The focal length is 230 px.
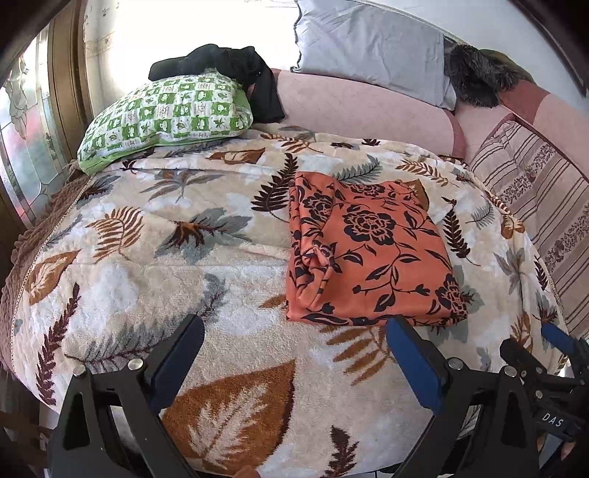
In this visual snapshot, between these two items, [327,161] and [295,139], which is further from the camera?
[295,139]

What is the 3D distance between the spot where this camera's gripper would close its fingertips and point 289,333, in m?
0.12

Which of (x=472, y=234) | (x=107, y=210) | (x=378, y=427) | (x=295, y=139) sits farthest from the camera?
(x=295, y=139)

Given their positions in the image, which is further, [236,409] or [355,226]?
[355,226]

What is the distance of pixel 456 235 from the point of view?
1.281 feet

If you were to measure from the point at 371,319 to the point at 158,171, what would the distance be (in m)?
0.53

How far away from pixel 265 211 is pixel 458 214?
1.487 ft

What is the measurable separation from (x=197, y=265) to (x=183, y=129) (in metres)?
0.38

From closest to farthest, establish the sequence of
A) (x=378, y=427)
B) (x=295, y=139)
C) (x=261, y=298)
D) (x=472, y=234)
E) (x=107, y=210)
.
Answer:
(x=378, y=427), (x=261, y=298), (x=107, y=210), (x=472, y=234), (x=295, y=139)

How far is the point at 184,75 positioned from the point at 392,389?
0.81 m

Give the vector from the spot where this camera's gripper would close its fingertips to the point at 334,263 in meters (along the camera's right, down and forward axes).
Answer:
(0.042, -0.024, 0.099)

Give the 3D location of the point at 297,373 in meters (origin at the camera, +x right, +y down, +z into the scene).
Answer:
(0.004, 0.122, 0.205)

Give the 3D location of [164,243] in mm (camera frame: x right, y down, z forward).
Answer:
(-194, -15, 302)

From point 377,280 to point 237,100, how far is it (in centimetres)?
59.9

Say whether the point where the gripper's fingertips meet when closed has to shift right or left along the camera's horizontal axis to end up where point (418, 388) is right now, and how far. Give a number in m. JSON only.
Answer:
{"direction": "right", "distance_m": 0.051}

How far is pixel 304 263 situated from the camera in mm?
249

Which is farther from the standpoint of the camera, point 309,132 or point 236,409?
point 309,132

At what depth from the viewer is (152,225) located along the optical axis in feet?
1.04

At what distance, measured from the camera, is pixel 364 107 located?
1.869 ft

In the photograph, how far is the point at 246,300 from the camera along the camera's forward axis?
0.852 feet

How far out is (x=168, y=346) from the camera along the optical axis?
77 mm

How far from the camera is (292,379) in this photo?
20.1 cm

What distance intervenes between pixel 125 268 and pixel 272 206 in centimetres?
25.8

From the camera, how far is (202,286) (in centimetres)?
26.3

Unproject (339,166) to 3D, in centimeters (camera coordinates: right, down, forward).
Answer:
(10.9, -20.5, 49.8)

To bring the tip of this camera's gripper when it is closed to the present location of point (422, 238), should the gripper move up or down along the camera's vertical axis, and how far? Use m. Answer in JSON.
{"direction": "up", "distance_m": 0.056}

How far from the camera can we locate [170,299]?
9.55 inches
